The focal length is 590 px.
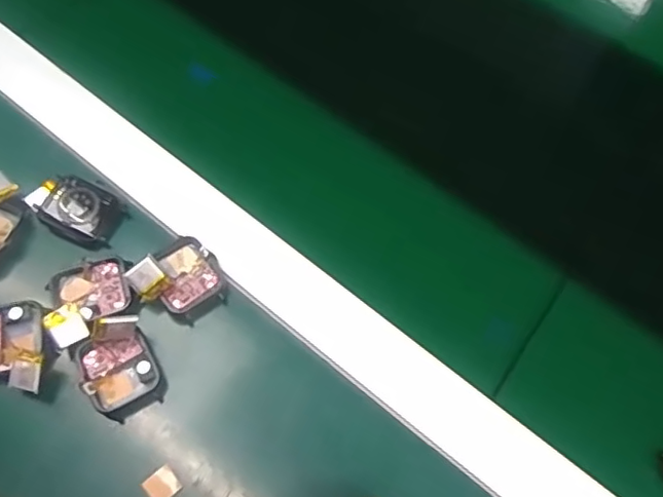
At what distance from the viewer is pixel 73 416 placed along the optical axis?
0.32 meters

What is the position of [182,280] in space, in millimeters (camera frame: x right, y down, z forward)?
(-86, 19, 336)

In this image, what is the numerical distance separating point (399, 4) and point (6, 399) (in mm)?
550

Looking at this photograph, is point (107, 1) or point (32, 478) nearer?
point (32, 478)

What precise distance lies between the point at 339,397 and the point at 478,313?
150mm

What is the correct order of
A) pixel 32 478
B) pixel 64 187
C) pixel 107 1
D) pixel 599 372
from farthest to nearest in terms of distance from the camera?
pixel 599 372 → pixel 107 1 → pixel 64 187 → pixel 32 478

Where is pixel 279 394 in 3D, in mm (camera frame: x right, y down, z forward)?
(-46, 128, 511)

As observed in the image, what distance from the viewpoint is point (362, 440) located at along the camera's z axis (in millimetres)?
531

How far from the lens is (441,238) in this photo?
545 mm

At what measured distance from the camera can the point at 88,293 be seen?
1.083 ft

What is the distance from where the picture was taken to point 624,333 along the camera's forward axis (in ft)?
1.63

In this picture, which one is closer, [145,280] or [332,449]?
[145,280]

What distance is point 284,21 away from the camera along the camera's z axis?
2.088 ft

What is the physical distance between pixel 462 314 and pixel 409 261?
70 millimetres

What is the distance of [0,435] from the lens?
306 mm

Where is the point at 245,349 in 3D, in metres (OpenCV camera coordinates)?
(-0.073, 0.086, 0.495)

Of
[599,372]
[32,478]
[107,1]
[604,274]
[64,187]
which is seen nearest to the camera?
[32,478]

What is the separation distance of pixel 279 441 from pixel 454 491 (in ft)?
0.53

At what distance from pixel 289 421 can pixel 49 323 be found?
0.852 ft

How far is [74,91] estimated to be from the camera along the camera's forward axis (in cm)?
53.9

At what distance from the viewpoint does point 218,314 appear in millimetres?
476

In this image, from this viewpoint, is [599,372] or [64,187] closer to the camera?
[64,187]

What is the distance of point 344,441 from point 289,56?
1.375 feet
